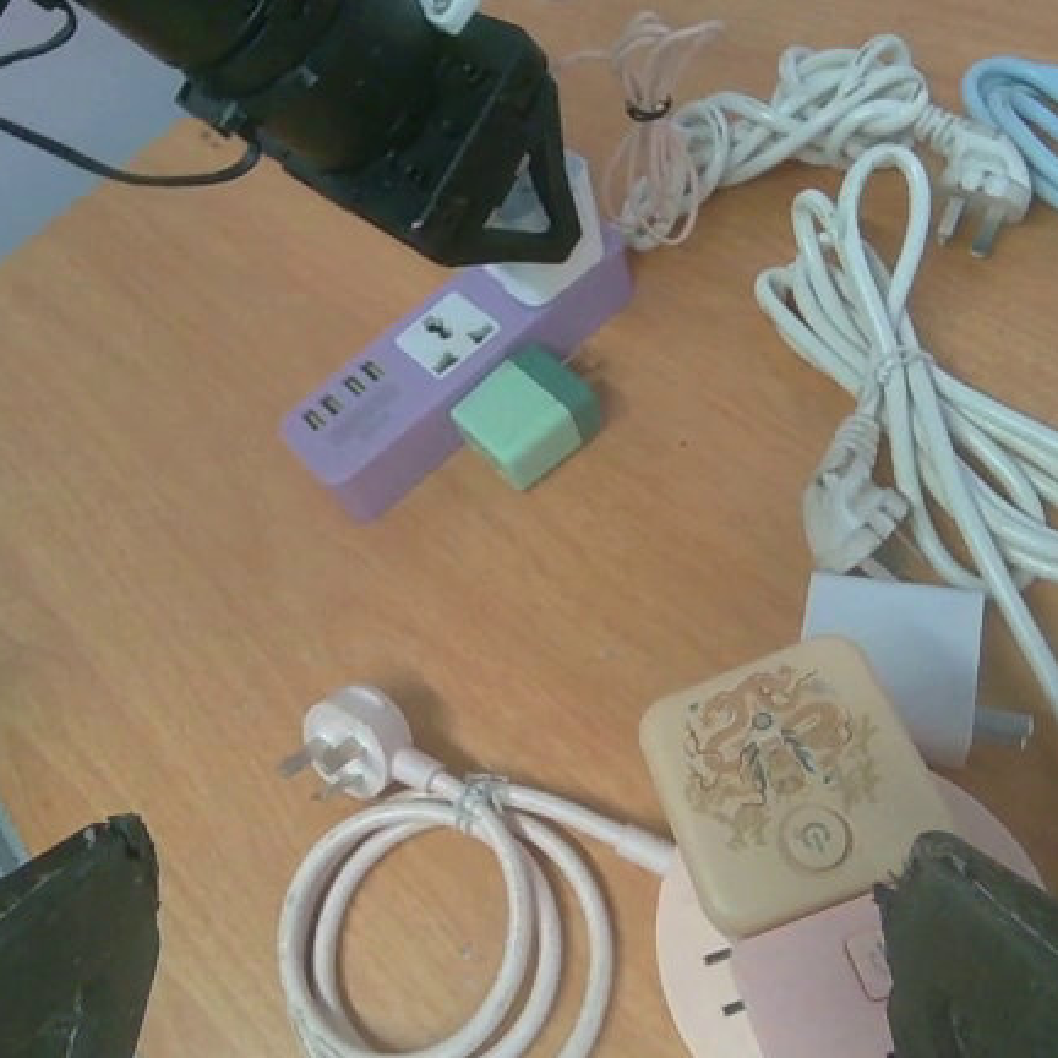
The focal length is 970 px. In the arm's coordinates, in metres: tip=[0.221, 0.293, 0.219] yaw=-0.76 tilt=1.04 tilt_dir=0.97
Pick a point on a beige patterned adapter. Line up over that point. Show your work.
Beige patterned adapter: pixel (797, 787)
Where the gripper would land: (706, 1048)
Error right in the image ~ 0.030 m
Error up in the image ~ 0.045 m
Image right, in the arm's axes = (cos(yaw), sin(yaw)) = (cos(-0.76), sin(-0.76)) = (0.725, -0.689)
Image up, in the arm's axes = (-sin(yaw), cos(yaw)) = (0.689, 0.725)
Move = error right * image right + error up * image up = 0.030 * (0.725, -0.689) + 0.045 * (0.689, 0.725) = (0.053, 0.012) m
Goal = tip + move = (0.221, 0.293) + (0.053, 0.012) = (0.274, 0.305) m
Distance to move = sqrt(0.053**2 + 0.012**2) = 0.054 m
Lined up to begin with (within 0.02 m)? 0.054 >= 0.02, so no
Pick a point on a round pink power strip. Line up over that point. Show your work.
Round pink power strip: pixel (694, 966)
Where the gripper would land: (706, 1048)
Error right in the image ~ -0.002 m
Error up in the image ~ 0.019 m
Image right, in the arm's axes = (cos(yaw), sin(yaw)) = (cos(-0.76), sin(-0.76)) = (0.725, -0.689)
Image up, in the arm's axes = (-sin(yaw), cos(yaw)) = (0.689, 0.725)
Move = error right * image right + error up * image up = -0.002 * (0.725, -0.689) + 0.019 * (0.689, 0.725) = (0.012, 0.015) m
Goal = tip + move = (0.221, 0.293) + (0.012, 0.015) = (0.233, 0.308) m
Distance to move = sqrt(0.012**2 + 0.015**2) = 0.019 m
Lined up to begin with (within 0.02 m)? 0.019 < 0.02, so yes
